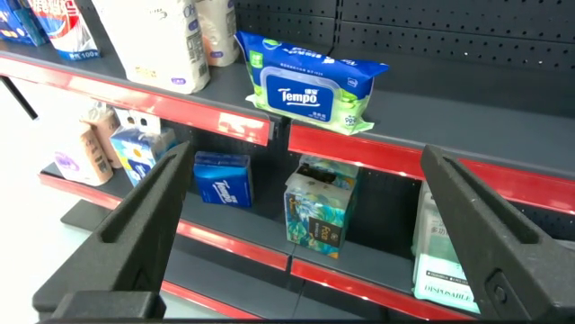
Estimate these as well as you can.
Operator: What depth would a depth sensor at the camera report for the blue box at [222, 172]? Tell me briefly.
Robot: Approximately 66.6 centimetres.
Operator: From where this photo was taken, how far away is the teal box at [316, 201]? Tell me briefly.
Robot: 55.2 centimetres.
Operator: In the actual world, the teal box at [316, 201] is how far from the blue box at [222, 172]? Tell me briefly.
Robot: I'd say 23.8 centimetres.
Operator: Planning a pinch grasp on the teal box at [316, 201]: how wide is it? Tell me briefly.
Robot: 12.7 centimetres, roughly.
